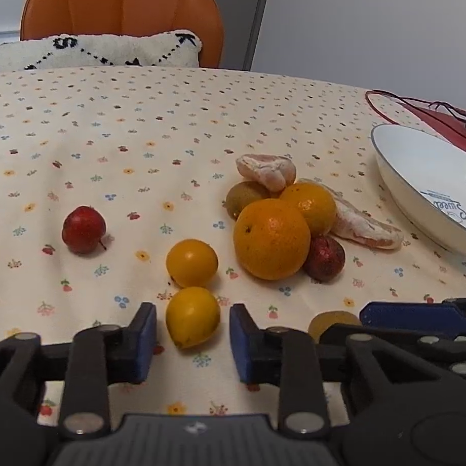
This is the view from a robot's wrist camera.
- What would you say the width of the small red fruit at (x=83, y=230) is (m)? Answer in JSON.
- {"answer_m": 0.023}
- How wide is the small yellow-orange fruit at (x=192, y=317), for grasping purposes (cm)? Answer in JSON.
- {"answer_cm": 2.5}
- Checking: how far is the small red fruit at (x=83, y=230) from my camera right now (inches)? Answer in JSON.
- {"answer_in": 7.3}
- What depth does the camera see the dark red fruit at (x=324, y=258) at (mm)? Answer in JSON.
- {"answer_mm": 201}
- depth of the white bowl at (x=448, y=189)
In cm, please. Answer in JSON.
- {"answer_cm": 33.2}
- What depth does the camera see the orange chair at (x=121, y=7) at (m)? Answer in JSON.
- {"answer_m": 0.789}
